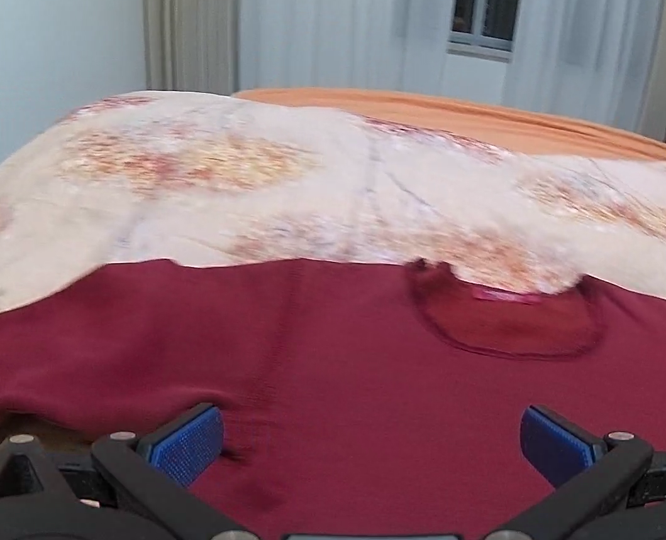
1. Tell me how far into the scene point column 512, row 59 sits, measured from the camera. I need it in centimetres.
~224.6 cm
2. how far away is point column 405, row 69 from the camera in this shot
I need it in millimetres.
~2351 mm
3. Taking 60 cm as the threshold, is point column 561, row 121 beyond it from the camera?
yes
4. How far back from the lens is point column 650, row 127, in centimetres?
~224.9 cm
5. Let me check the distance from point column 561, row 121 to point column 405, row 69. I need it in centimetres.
~129.2 cm
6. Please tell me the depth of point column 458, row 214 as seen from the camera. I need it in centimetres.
~45.1 cm
